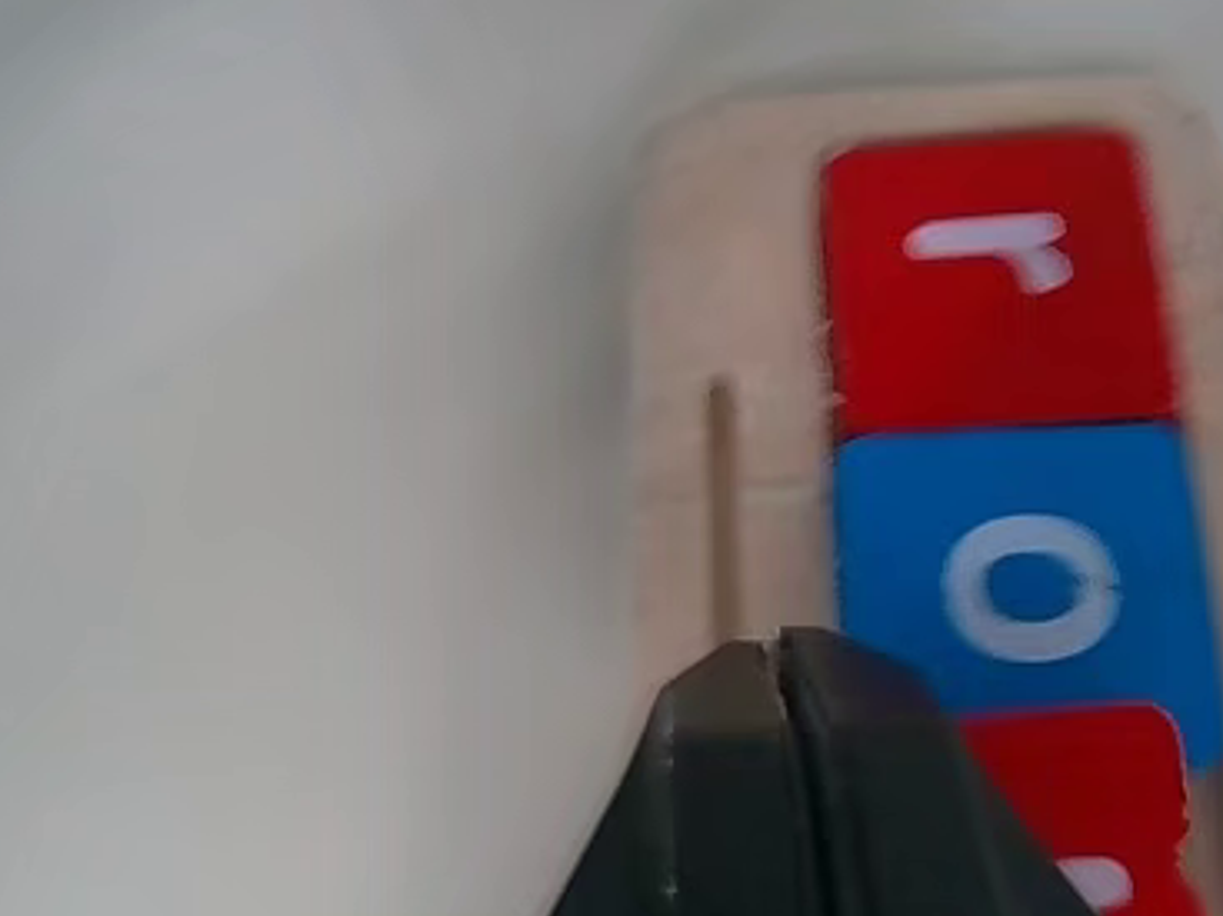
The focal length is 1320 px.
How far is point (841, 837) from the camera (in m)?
0.067
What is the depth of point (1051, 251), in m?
0.121
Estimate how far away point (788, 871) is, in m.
0.066
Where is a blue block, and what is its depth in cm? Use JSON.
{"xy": [1028, 564], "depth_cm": 10.9}
